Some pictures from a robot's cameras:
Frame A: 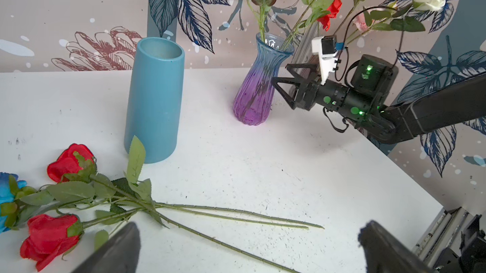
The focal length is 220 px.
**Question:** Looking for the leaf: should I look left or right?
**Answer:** right

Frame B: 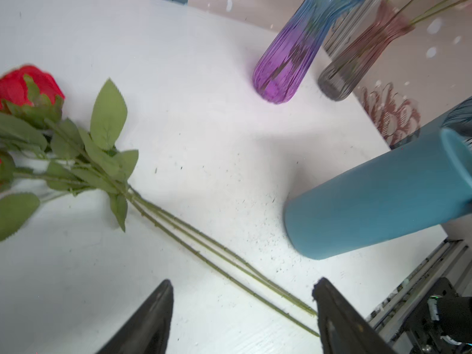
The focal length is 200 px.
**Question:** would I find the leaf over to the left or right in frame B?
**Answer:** left

